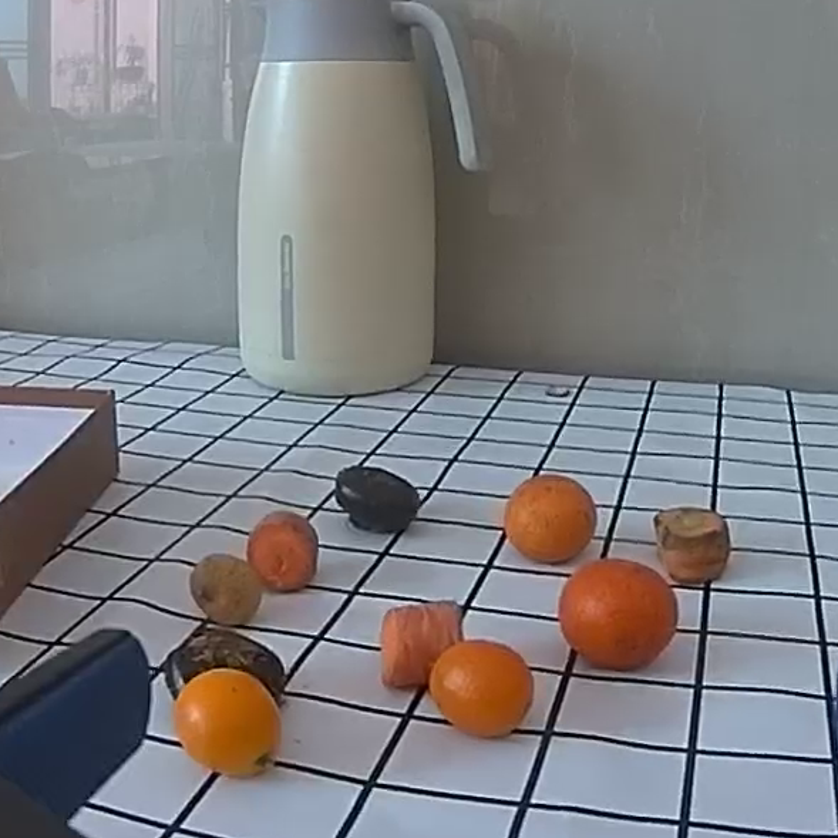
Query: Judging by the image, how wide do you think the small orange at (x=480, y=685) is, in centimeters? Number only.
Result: 3.3
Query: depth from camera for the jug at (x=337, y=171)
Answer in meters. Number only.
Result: 0.645
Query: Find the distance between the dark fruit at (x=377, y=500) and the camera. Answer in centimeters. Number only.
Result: 47.8
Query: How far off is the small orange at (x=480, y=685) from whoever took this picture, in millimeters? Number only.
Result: 324
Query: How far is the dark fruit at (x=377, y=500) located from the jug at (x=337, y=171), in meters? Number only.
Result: 0.254
